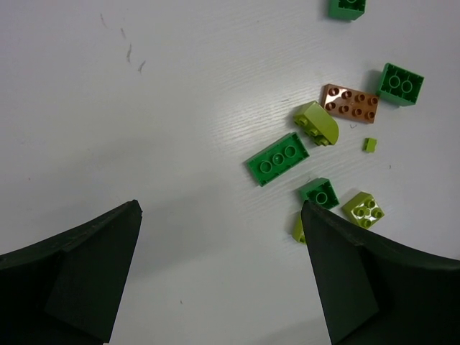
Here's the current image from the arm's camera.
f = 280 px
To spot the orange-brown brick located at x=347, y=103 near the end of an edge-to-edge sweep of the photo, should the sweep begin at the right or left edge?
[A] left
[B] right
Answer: [A]
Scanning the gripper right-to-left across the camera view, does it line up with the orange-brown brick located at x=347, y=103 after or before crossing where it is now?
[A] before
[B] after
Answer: [A]
